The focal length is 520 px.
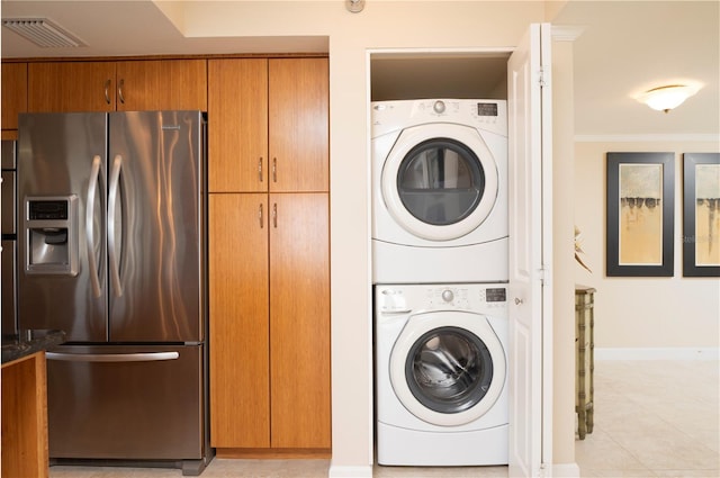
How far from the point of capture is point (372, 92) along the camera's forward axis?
3.48 m

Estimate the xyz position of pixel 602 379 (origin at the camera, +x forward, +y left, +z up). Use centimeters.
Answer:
(439, -206, -120)

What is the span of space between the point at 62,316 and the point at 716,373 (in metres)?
5.10

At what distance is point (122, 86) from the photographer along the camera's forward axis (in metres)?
2.71

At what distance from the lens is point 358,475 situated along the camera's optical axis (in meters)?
2.50

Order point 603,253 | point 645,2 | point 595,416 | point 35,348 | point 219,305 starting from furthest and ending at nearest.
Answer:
point 603,253 > point 595,416 > point 219,305 > point 645,2 > point 35,348

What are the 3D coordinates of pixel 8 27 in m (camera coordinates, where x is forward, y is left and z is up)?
(2.31, 1.57, 0.95)

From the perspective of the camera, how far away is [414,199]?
2572 mm

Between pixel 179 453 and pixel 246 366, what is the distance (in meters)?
0.53

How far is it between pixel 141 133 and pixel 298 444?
178 centimetres

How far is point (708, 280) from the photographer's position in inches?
200

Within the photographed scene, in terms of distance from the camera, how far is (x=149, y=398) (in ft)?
8.51

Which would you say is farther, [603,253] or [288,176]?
[603,253]

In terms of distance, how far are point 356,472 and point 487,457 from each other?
0.66 m

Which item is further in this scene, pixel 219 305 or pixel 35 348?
pixel 219 305

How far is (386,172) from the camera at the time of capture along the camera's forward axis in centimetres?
254

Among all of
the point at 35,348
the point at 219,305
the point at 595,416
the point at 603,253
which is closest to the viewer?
the point at 35,348

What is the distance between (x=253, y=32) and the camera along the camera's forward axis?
97.1 inches

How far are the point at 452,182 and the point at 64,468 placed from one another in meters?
2.47

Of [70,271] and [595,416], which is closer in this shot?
[70,271]

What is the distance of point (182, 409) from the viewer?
8.54 feet

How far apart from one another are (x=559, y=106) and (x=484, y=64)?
0.55 m

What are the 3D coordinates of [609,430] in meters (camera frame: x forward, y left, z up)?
(3.22, -1.55, -1.19)
